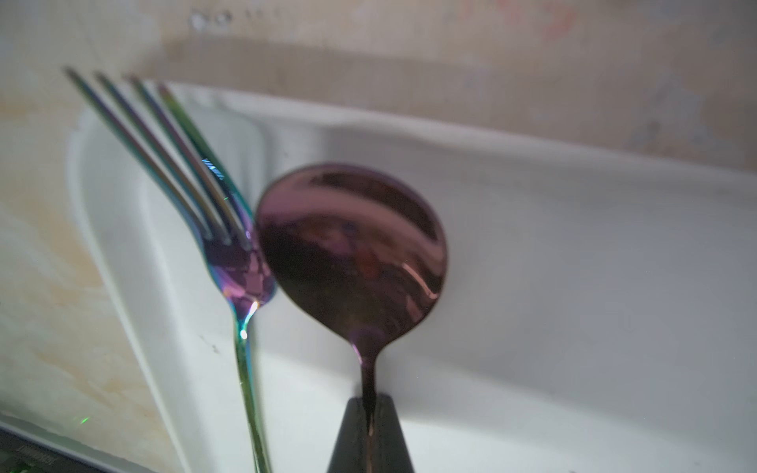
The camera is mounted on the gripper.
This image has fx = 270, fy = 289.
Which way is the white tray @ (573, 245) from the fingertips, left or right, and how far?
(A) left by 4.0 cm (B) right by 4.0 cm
(B)
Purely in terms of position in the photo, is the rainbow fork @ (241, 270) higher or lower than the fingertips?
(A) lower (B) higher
(B)
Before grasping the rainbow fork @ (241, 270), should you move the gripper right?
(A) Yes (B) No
(B)
